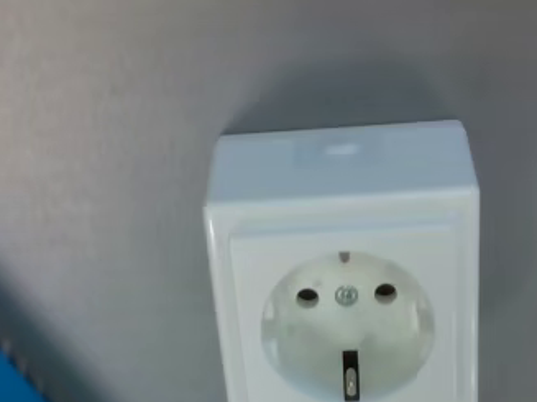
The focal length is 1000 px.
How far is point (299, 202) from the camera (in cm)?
21.7
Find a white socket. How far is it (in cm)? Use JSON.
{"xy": [342, 232], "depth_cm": 21.7}
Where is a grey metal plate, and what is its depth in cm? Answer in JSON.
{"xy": [33, 99], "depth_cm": 25.5}
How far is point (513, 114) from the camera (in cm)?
25.3
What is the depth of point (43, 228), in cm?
27.1
